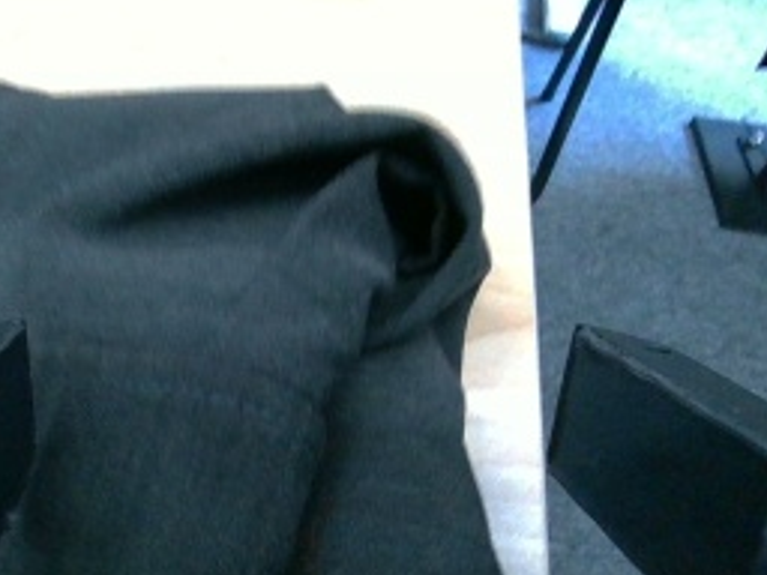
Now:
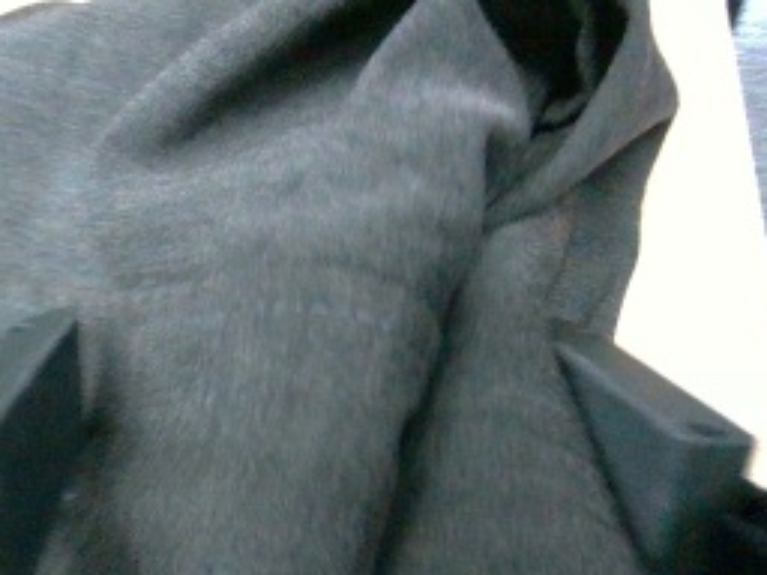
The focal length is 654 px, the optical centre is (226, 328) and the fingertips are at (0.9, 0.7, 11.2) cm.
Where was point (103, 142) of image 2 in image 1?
[40, 217]
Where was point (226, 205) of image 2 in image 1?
[166, 296]
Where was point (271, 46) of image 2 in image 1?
[214, 170]
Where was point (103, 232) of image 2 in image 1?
[31, 292]
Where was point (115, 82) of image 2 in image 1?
[55, 167]
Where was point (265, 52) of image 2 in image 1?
[208, 173]
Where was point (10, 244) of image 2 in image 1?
out of view
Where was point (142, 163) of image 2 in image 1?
[79, 238]
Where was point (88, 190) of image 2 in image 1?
[20, 255]
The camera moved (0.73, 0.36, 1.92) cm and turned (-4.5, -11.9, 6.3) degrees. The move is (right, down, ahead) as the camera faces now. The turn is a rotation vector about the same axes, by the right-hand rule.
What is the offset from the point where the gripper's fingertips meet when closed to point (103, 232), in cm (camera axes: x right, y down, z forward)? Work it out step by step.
In image 1: (31, 292)
Lens distortion: small
Corrected for the turn = (31, 292) rotated by (4.5, 11.9, -6.3) degrees = (166, 256)
Disparity in x = 166 - 103 = 63 px
Pixels from centre = 166 - 226 = -60 px
Depth = (focal length × move right - pixels from centre × move ahead) / disparity = (654 × 0.73 - (-60) × 1.92) / 63 = (477.42 - (-115.2)) / 63 = 592.62 / 63 = 9.4 cm
Right of the camera = (x - centre x) × depth / focal length = (103 - 226) × 9.4 / 654 = -1.8 cm
Down from the camera = (y - centre y) × depth / focal length = (232 - 328) × 9.4 / 654 = -1.4 cm
From the fingertips = (right, down, depth) - fingertips = (-1.8, -1.4, 9.4) - (0.9, 0.7, 11.2) = (-2.7, -2.1, -1.8) cm
Would the fingertips close on that exact spot? no
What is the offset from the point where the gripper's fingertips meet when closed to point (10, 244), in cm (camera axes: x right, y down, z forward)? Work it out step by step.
In image 1: out of view, so can't triangulate
Depth ≈ 10.4 cm
Right of the camera = (x - centre x) × depth / focal length = (10 - 226) × 10.4 / 654 = -3.4 cm
Down from the camera = (y - centre y) × depth / focal length = (244 - 328) × 10.4 / 654 = -1.3 cm
From the fingertips = (right, down, depth) - fingertips = (-3.4, -1.3, 10.4) - (0.9, 0.7, 11.2) = (-4.3, -2.0, -0.8) cm
Would the fingertips close on that exact spot? no
